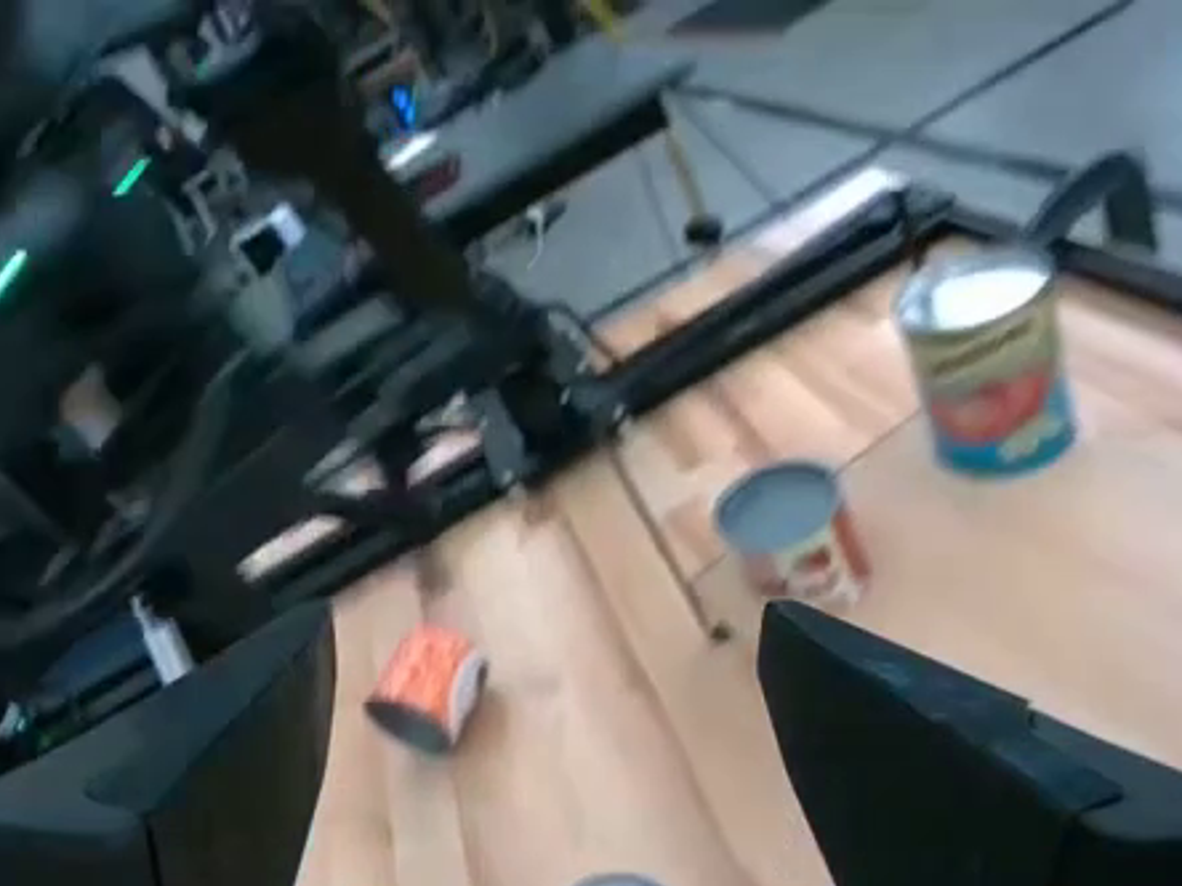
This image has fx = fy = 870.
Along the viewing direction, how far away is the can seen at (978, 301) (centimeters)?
41.1 centimeters.
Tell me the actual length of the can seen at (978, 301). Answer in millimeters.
115 millimeters.
